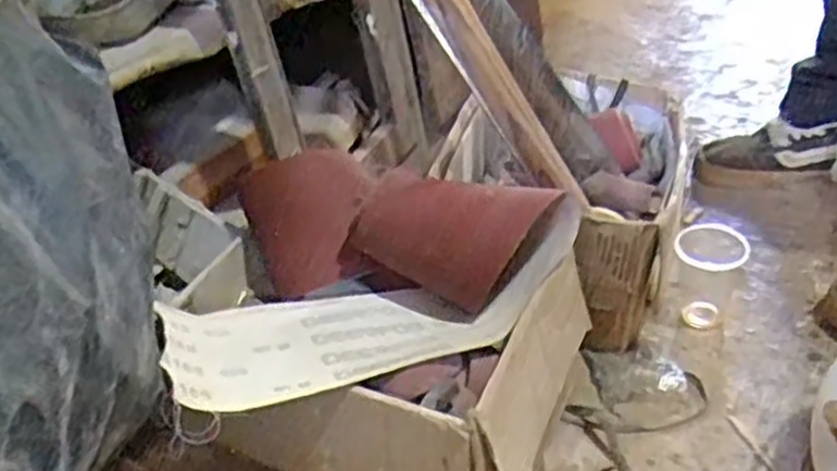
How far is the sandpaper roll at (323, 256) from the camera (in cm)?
62.4
